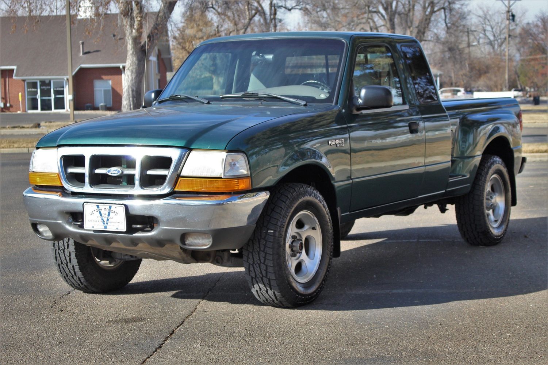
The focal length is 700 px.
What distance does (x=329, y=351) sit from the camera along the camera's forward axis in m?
3.96

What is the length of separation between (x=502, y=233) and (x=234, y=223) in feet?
13.2

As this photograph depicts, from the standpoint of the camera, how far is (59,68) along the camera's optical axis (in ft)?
168

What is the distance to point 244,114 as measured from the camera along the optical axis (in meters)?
4.79

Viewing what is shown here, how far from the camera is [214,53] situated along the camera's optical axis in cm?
609

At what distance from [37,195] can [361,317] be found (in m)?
2.31

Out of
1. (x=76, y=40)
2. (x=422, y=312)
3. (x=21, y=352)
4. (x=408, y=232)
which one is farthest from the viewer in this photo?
(x=76, y=40)

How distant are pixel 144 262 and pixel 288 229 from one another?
7.54 feet

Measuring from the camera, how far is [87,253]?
511 cm

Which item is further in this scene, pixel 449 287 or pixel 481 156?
pixel 481 156

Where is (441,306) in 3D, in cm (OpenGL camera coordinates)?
(118, -87, -491)

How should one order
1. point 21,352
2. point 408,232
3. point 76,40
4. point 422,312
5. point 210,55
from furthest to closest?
point 76,40, point 408,232, point 210,55, point 422,312, point 21,352

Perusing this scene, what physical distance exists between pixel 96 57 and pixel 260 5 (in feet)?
50.4

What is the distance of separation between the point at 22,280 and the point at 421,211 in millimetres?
5715

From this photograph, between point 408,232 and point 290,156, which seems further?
point 408,232

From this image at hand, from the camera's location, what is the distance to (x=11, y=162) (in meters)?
16.0

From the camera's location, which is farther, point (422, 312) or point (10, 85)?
point (10, 85)

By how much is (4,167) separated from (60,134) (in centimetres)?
1089

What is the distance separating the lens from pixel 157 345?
407cm

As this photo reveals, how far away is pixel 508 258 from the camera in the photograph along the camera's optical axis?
655 centimetres

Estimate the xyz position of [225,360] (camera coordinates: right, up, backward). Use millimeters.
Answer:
(-266, -976, -3809)

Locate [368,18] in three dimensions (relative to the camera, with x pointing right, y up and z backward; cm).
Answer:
(657, 1143, -4838)

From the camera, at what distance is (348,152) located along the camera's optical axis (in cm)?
523
